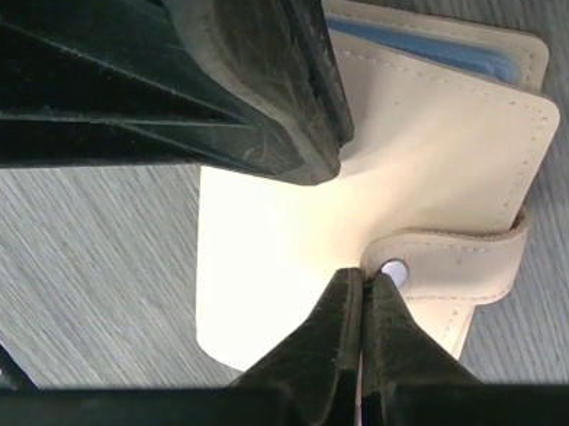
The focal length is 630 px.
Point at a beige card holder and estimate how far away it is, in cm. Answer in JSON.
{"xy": [417, 206], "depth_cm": 15.0}
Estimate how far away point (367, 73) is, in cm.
13.6
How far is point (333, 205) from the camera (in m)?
0.155
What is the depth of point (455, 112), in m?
0.138
